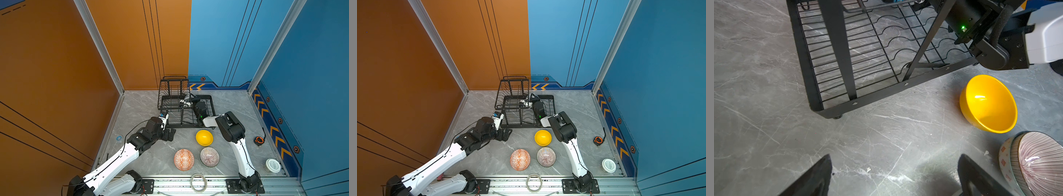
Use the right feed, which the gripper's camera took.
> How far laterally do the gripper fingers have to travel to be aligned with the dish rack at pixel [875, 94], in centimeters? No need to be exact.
Just about 3 cm left.
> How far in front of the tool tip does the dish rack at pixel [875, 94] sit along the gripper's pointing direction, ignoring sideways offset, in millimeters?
Approximately 133 mm.
